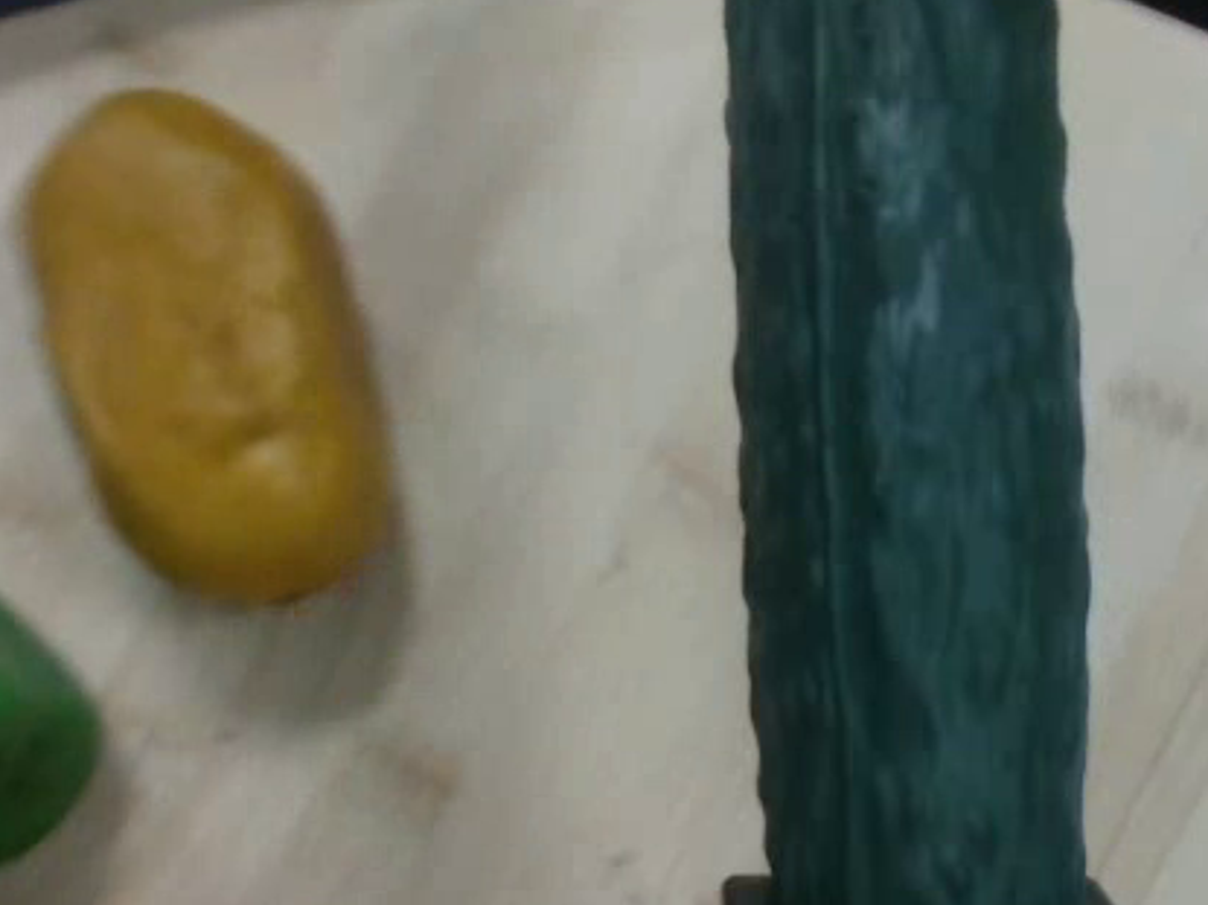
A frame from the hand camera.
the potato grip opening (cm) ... 5
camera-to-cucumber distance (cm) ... 14
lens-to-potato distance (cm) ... 29
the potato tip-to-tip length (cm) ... 9
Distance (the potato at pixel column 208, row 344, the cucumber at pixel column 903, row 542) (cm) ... 18
